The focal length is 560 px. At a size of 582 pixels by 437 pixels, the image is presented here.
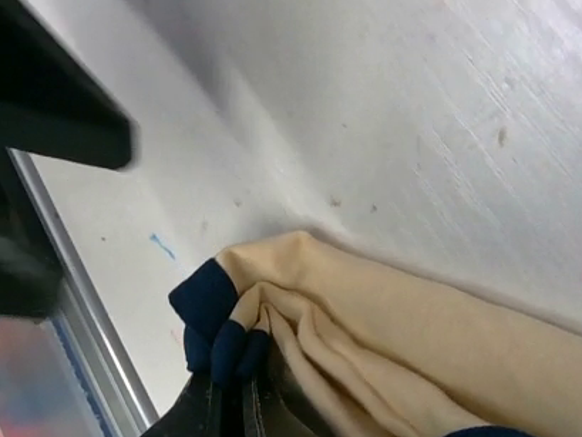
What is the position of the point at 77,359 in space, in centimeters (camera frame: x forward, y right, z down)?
(29.4, -11.7, 7.7)

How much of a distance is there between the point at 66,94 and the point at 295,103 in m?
0.050

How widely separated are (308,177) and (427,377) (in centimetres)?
4.9

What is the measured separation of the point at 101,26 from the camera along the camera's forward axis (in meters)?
0.183

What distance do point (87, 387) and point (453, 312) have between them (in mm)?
250

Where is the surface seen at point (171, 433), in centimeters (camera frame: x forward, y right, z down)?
(8.8, -2.0, 3.5)

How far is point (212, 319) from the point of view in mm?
128

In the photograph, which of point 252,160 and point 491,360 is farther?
point 252,160

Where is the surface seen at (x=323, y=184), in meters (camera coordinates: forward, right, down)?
(0.124, 0.007, -0.007)

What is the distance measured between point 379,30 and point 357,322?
0.190 ft

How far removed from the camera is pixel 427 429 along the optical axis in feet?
0.338

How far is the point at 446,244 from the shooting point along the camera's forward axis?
4.09 inches

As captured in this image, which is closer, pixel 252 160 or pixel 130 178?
pixel 252 160

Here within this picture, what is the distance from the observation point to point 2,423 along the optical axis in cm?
61.7

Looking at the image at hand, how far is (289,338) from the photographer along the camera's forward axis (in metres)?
0.130

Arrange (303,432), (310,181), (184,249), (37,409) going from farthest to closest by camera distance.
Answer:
(37,409) → (184,249) → (310,181) → (303,432)

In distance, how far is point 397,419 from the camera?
10.8cm

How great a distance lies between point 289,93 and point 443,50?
39 mm

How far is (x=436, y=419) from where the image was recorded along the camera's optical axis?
102 mm

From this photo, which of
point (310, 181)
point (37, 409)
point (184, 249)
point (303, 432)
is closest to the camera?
point (303, 432)

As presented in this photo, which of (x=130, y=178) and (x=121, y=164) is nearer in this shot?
(x=121, y=164)

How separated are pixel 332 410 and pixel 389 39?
0.074 m

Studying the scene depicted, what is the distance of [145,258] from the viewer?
205 mm
